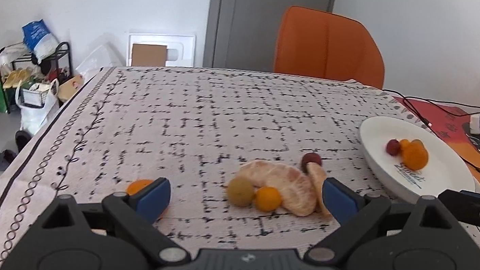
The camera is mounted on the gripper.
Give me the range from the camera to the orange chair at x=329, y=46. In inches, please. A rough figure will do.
I'd say 34 in.
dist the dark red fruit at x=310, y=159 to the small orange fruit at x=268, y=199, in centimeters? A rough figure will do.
Close to 8 cm.
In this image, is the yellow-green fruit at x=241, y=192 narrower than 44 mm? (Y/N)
Y.
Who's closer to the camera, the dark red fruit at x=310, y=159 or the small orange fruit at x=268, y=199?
The small orange fruit is closer.
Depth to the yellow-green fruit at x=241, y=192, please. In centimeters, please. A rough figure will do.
23 cm or so.
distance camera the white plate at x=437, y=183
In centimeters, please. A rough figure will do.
29 cm from the camera.
